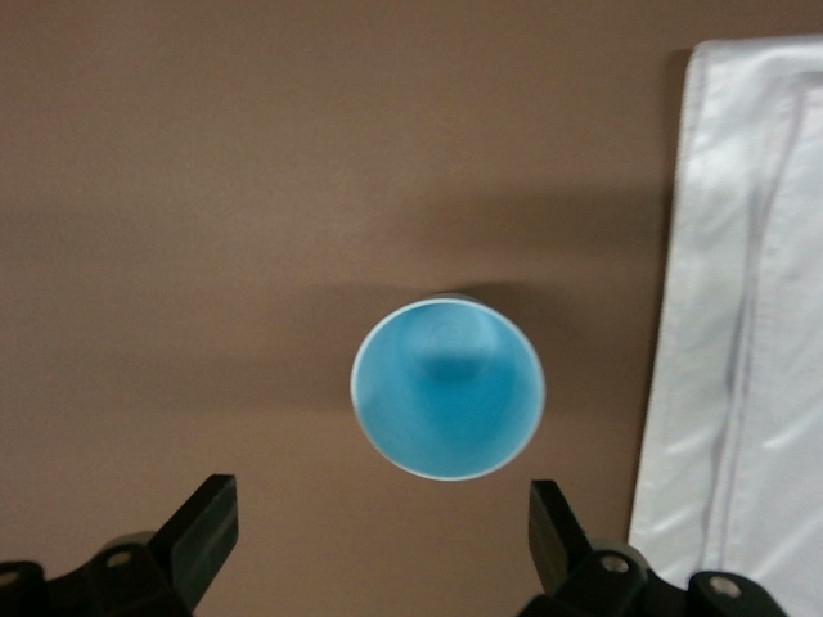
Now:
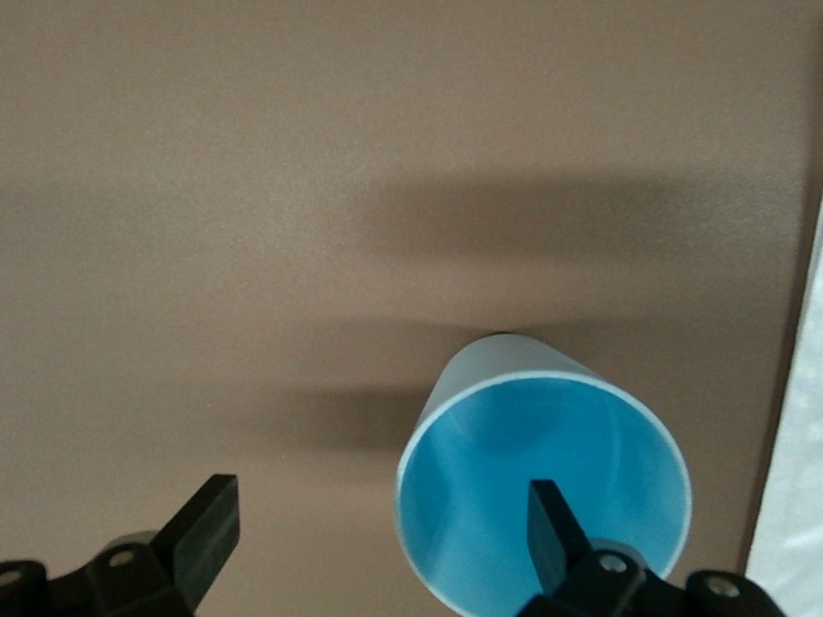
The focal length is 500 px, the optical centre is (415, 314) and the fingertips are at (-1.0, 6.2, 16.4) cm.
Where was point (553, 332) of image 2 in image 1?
[485, 292]
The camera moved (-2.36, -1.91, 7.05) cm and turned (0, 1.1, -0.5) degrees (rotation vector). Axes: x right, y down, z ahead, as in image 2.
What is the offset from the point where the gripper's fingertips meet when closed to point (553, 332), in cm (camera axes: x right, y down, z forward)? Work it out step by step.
Same point in image 1: (485, 292)
Lens distortion: small
Without the rotation = (485, 292) rotated by (0, -1.1, 0.5) degrees = (475, 293)
Disparity in x = 475 - 553 = -78 px
Pixels from centre = 475 - 415 = 60 px
Depth = (focal length × move right - pixels from centre × move ahead) / disparity = (500 × (-2.36) - 60 × 7.05) / (-78) = (-1180 - 423) / (-78) = -1603 / (-78) = 20.6 cm
Right of the camera = (x - centre x) × depth / focal length = (553 - 415) × 20.6 / 500 = 5.7 cm
Down from the camera = (y - centre y) × depth / focal length = (332 - 314) × 20.6 / 500 = 0.7 cm
From the fingertips = (right, down, depth) - fingertips = (5.7, 0.7, 20.6) - (-1.0, 6.2, 16.4) = (6.7, -5.5, 4.2) cm
Between the fingers? no
